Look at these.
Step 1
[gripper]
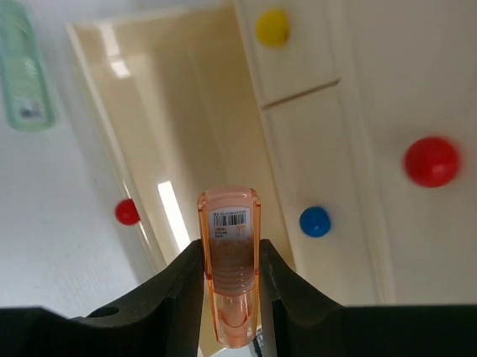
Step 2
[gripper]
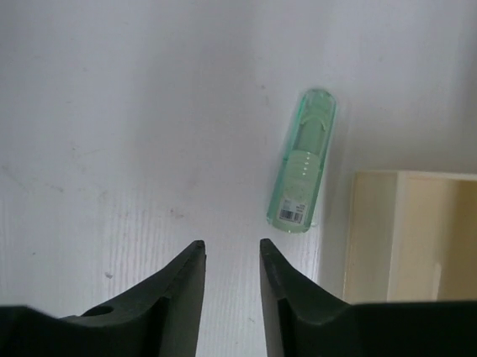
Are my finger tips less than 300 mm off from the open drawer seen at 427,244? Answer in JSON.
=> {"answer": true}
